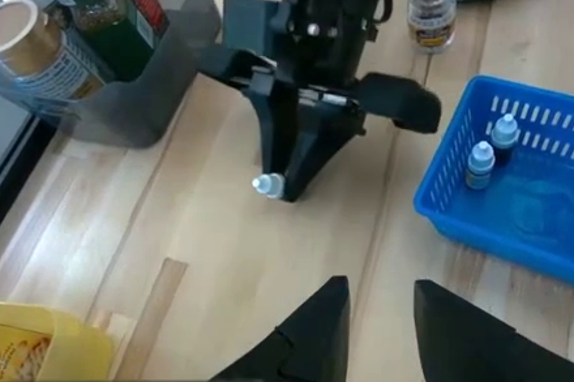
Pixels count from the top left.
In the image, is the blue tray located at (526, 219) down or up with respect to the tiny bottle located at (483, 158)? Down.
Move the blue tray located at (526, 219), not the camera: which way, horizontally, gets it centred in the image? Left.
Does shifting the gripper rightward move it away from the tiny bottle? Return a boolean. False
